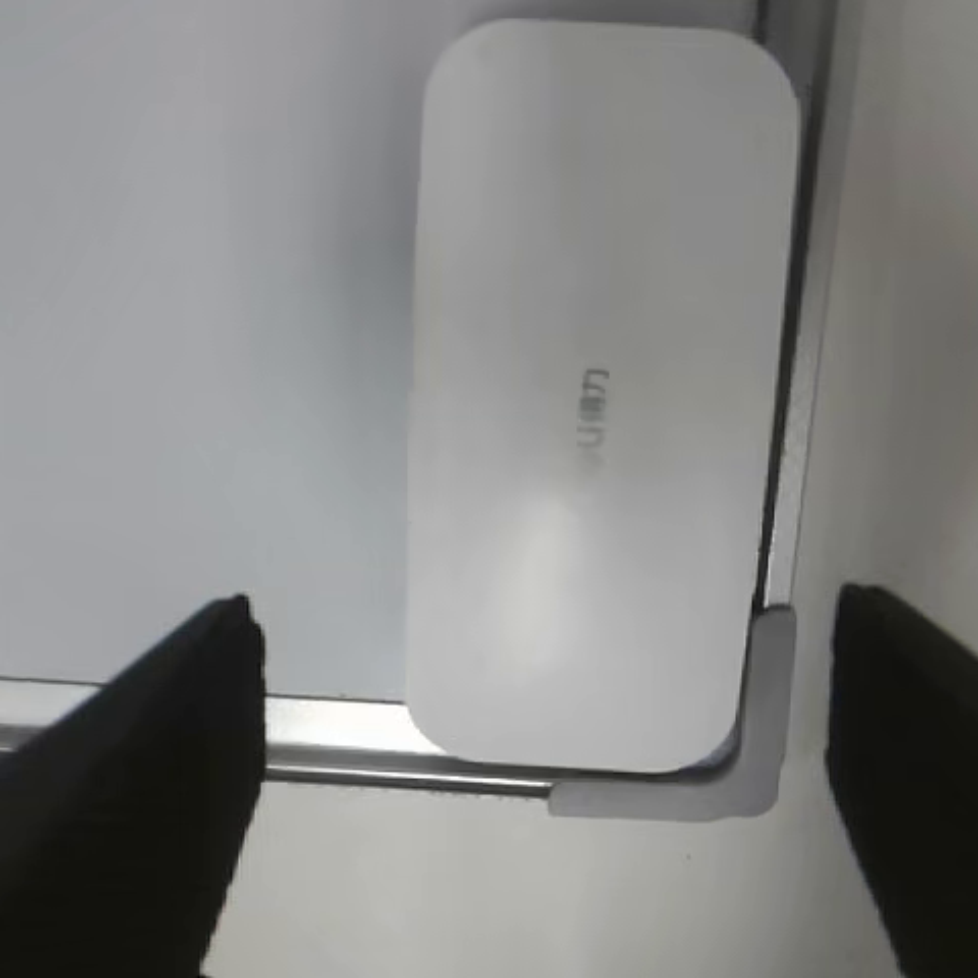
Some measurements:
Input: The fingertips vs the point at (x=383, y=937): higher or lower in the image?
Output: Higher.
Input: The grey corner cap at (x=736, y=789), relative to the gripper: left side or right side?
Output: Right.
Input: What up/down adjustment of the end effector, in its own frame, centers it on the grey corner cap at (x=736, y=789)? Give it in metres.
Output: 0.084 metres down.
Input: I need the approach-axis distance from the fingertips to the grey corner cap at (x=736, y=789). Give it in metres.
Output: Approx. 0.067 metres.
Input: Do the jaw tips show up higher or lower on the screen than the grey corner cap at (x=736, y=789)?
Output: Higher.
